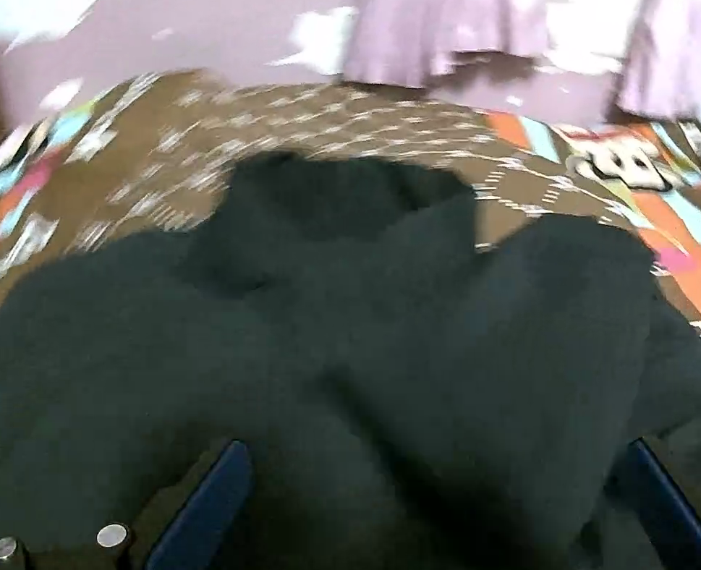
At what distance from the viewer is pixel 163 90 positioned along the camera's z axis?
0.746 metres

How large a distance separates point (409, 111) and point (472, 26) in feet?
0.821

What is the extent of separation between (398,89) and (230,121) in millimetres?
422

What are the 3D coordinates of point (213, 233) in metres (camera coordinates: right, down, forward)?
(-0.101, -0.038, 0.310)

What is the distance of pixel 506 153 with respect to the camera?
618 mm

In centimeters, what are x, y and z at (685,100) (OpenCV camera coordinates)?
(91.4, -55.7, 90.3)

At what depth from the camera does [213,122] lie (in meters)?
0.694

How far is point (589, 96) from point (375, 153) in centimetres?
74.7

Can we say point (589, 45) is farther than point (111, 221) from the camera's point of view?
Yes

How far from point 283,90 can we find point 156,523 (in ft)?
3.313

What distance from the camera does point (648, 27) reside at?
81.1cm

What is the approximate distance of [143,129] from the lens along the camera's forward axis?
658mm

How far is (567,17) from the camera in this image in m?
0.868

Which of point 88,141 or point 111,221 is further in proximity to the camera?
point 88,141

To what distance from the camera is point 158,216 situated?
490 millimetres

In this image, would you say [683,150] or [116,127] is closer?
[116,127]

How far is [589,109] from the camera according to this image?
40.20 inches

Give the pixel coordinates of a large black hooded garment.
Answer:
(357, 347)
